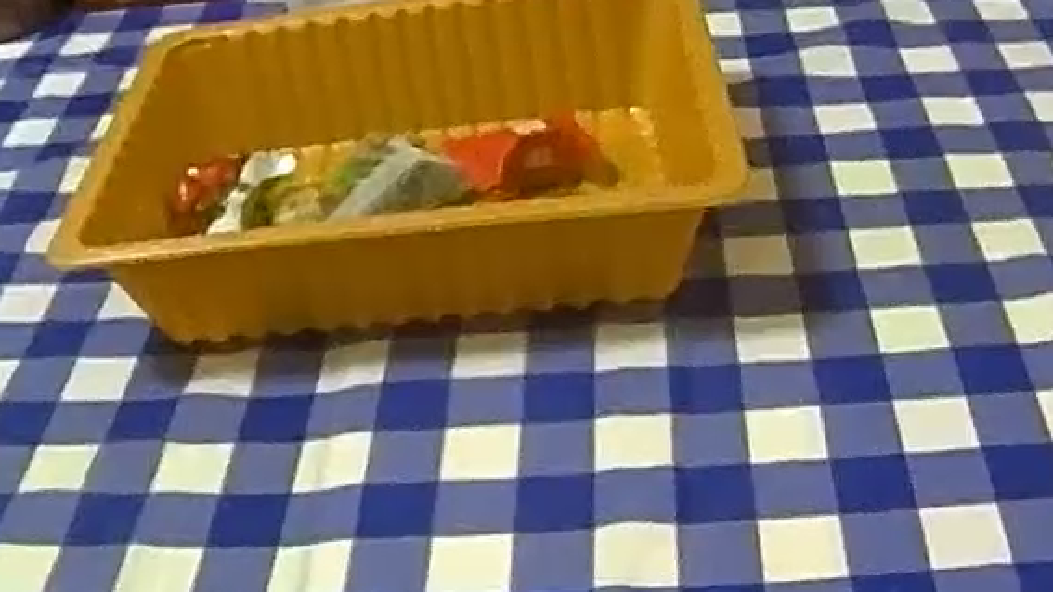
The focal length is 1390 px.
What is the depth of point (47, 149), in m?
0.75
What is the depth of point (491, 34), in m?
0.68
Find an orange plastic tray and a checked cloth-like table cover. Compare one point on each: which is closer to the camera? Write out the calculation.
Orange plastic tray: at (604, 45), depth ≈ 67.5 cm
Checked cloth-like table cover: at (1048, 388), depth ≈ 48.2 cm
Compare the depths: 48.2 < 67.5
Closer: checked cloth-like table cover
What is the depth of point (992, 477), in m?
0.45
